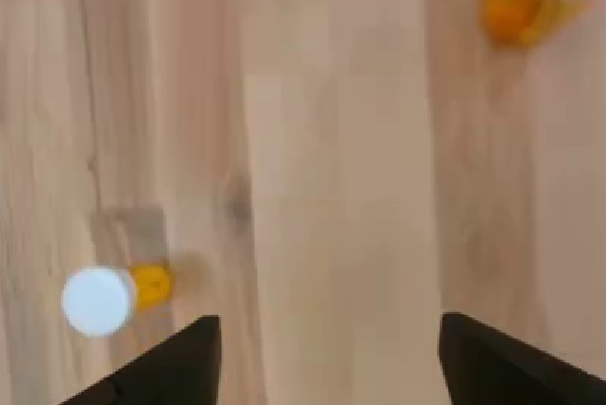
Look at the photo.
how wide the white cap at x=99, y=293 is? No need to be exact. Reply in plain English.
Width-wise, the white cap at x=99, y=293 comes in at 28mm.
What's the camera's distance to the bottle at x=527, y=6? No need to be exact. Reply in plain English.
The bottle at x=527, y=6 has a depth from the camera of 217mm.
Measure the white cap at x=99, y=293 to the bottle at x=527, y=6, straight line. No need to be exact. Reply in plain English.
Measured point to point, the white cap at x=99, y=293 and the bottle at x=527, y=6 are 222mm apart.
